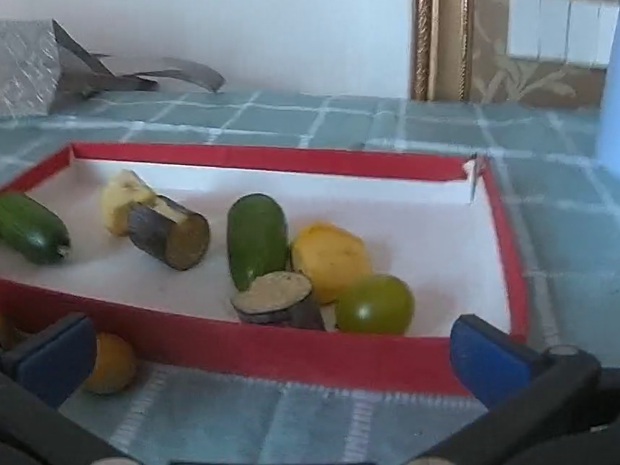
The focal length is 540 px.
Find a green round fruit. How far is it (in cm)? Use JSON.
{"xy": [379, 304], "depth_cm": 21.9}
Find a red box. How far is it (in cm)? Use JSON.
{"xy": [390, 188], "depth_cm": 36.6}
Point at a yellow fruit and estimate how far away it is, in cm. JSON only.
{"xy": [114, 369], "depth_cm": 20.5}
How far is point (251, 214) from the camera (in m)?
0.293
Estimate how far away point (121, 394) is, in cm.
21.2
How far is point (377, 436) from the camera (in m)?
0.189
